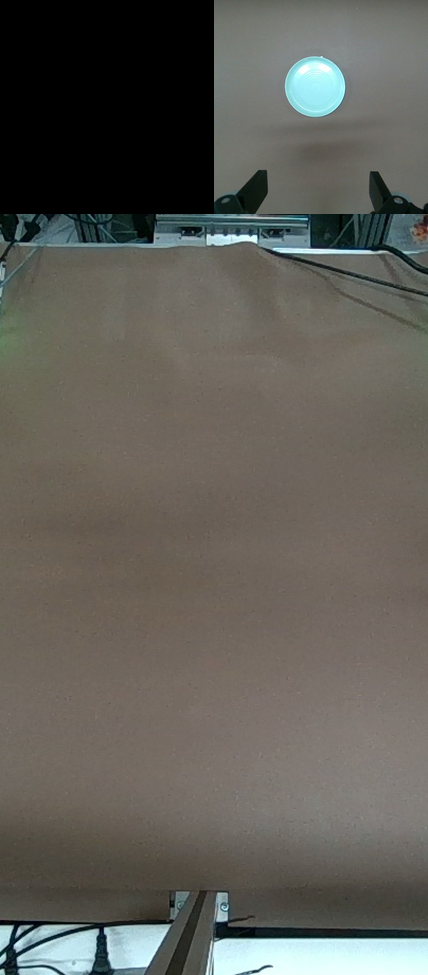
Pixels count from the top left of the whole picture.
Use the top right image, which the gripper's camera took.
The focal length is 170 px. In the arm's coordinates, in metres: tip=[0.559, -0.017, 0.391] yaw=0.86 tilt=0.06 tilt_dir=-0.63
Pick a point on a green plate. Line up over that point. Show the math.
Green plate: pixel (315, 87)
Going straight down, the gripper lands at: (326, 110)
Offset right in the image ~ -0.033 m
Offset up in the image ~ 0.075 m
Image right, in the arm's axes = (cos(yaw), sin(yaw)) = (cos(0.86), sin(0.86)) = (0.652, 0.758)
Image up, in the arm's axes = (-sin(yaw), cos(yaw)) = (-0.758, 0.652)
Move = offset right * image right + offset up * image up = -0.033 * (0.652, 0.758) + 0.075 * (-0.758, 0.652) = (-0.078, 0.024) m
New position = tip + move = (0.559, -0.017) + (-0.078, 0.024) = (0.481, 0.007) m
Length of the move = sqrt((-0.078)**2 + 0.024**2) = 0.082 m
Lined up to begin with (within 0.02 m)? 0.082 >= 0.02, so no
